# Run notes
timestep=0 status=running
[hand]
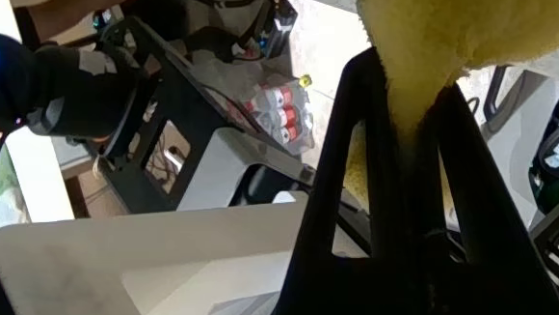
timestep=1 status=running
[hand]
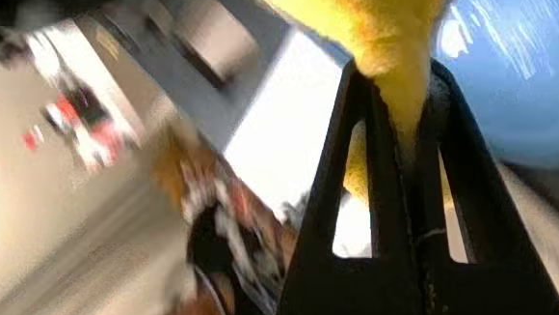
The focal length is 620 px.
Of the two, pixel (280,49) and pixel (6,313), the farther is pixel (6,313).
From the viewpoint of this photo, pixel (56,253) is 4035 millimetres away.
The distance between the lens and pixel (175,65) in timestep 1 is 440 millimetres.
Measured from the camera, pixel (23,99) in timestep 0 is 543 millimetres away.
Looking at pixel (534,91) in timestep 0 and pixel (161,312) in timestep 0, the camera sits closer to pixel (161,312) in timestep 0.
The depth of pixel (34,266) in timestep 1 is 4047 millimetres.
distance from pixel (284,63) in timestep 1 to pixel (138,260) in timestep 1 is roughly 3713 millimetres
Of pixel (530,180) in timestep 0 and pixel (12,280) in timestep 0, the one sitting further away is pixel (530,180) in timestep 0.
